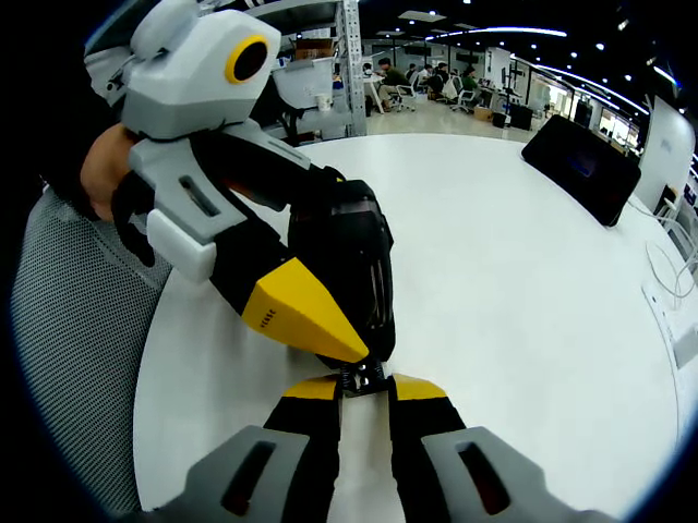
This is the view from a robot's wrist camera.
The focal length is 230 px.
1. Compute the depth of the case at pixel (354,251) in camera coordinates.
8.6 cm
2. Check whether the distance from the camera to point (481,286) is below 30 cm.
yes
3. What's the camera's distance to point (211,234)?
7.0 cm
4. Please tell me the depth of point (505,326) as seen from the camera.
13.2 cm
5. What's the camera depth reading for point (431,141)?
36.5 cm
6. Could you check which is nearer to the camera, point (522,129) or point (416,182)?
point (416,182)
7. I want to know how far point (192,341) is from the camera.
14.2 cm
